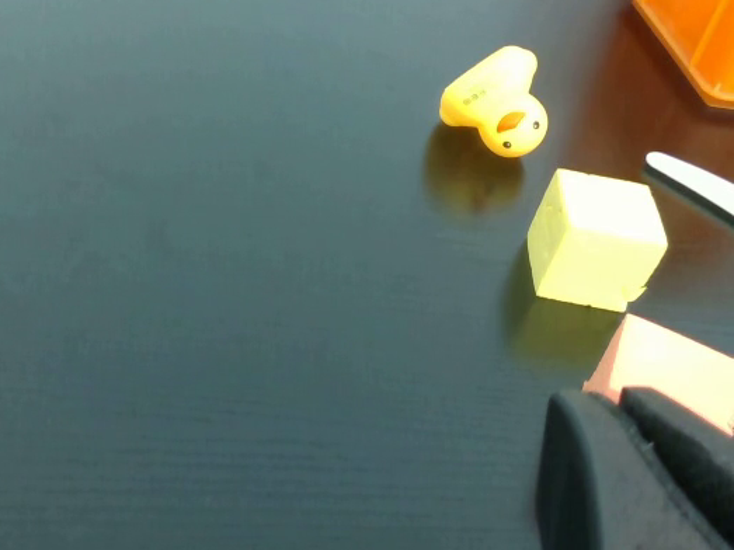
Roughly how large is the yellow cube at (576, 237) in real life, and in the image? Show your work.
Actual size ≈ 5.4 cm
Endpoints: (529, 228), (663, 254)
Size in pixels = √((663 − 529)² + (254 − 228)²) = 136 px
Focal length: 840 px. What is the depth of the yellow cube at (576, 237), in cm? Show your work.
Distance from the camera = focal length × actual size ÷ size in pixels = 840 × 5.4 ÷ 136 = 33.4 cm
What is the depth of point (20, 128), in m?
0.366
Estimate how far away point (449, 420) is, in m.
0.279
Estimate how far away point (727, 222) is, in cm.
39.3
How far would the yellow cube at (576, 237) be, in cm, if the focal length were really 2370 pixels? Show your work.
Distance from the camera = focal length × actual size ÷ size in pixels = 2370 × 5.4 ÷ 136 = 94.1 cm
